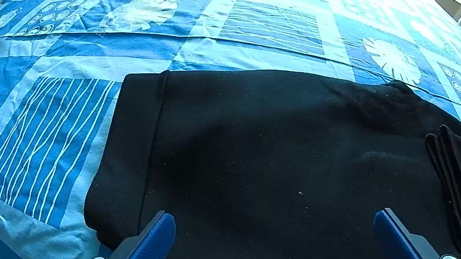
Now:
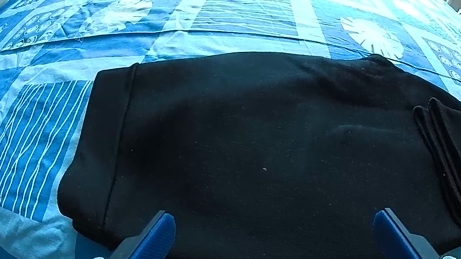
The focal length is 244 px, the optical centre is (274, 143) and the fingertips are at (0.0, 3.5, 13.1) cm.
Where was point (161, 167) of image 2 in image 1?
[197, 185]
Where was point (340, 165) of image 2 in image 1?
[365, 191]
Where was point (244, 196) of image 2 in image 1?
[280, 219]
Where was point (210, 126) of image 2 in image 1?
[248, 147]
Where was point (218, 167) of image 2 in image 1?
[255, 189]
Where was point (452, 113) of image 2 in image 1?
[460, 140]
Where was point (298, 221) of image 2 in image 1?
[328, 244]
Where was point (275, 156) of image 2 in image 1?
[309, 181]
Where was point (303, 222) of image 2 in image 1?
[333, 245]
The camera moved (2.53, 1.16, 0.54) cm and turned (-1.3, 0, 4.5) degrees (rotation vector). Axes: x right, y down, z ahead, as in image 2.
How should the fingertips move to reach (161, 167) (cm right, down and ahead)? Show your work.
Same point in image 1: (197, 185)
Lens distortion: too large to triangulate
Depth ~ 14.2 cm
Right of the camera ~ -7.2 cm
Down from the camera ~ 1.5 cm
Offset = (right, down, depth) - fingertips = (-7.2, 1.5, 14.2) - (0.0, 3.5, 13.1) = (-7.2, -2.0, 1.1) cm
Between the fingers? no
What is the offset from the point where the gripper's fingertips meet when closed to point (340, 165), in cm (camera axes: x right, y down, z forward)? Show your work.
Same point in image 1: (365, 191)
Lens distortion: too large to triangulate
Depth ~ 16.8 cm
Right of the camera = (x - centre x) * depth / focal length = (340 - 274) * 16.8 / 244 = 4.5 cm
Down from the camera = (y - centre y) * depth / focal length = (165 - 143) * 16.8 / 244 = 1.5 cm
Offset = (right, down, depth) - fingertips = (4.5, 1.5, 16.8) - (0.0, 3.5, 13.1) = (4.5, -2.0, 3.7) cm
Between the fingers? no
